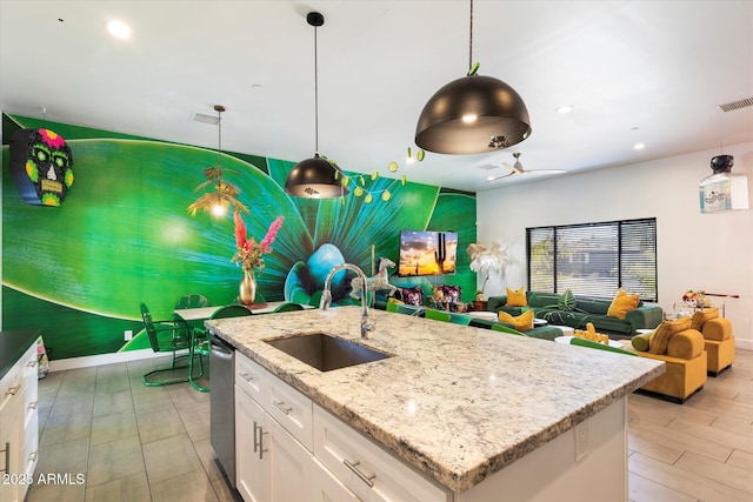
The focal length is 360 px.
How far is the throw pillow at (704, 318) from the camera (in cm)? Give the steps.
Edges: (692, 328), (715, 307)
True size ≈ 36.1 cm
Apparent size = √((715 - 692)² + (328 - 307)²) = 31 px
Depth = focal length · true size / apparent size = 360 · 36.1 / 31 = 419.2 cm
